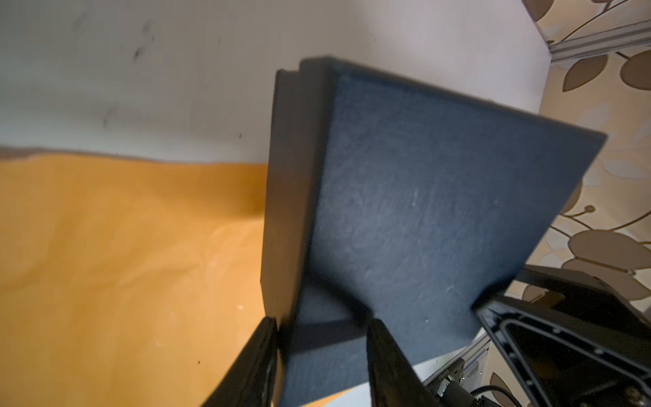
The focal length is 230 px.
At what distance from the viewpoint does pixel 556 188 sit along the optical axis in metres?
0.114

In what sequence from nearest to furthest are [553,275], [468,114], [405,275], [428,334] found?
[468,114]
[405,275]
[428,334]
[553,275]

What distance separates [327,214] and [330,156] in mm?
17

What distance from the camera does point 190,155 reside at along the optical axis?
0.538ft

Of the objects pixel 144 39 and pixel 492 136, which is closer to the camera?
pixel 492 136

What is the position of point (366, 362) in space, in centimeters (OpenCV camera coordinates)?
(2.0, 7.2, 10.9)

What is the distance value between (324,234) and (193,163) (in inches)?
5.53

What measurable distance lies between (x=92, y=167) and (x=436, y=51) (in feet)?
1.218

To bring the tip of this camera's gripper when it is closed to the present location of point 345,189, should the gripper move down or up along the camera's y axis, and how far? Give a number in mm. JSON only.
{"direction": "up", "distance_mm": 55}

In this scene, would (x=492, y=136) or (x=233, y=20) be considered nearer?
(x=492, y=136)

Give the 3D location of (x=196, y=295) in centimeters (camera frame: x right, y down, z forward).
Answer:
(-10.4, 7.0, 18.3)

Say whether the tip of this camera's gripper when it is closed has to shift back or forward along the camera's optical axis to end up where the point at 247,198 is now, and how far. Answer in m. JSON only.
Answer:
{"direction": "forward", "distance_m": 0.098}

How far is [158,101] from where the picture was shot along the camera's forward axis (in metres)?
0.148

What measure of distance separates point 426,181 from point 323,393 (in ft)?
0.325

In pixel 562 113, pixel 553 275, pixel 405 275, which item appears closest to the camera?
pixel 405 275

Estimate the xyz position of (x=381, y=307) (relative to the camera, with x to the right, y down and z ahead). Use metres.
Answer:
(0.024, 0.042, 0.097)

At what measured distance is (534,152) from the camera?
9.5 cm

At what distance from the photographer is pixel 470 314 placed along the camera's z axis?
13.8cm

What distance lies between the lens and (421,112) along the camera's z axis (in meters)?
0.065

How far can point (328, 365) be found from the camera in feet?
0.320

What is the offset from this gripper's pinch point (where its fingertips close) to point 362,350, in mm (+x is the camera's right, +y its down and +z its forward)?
(18, 12, 9)

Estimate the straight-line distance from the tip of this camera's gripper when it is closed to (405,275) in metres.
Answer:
0.041

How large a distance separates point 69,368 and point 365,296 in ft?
0.661

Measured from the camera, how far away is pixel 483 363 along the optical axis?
2.301ft

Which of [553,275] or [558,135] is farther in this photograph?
[553,275]

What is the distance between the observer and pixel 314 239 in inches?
2.76

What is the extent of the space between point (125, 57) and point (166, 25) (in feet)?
0.103
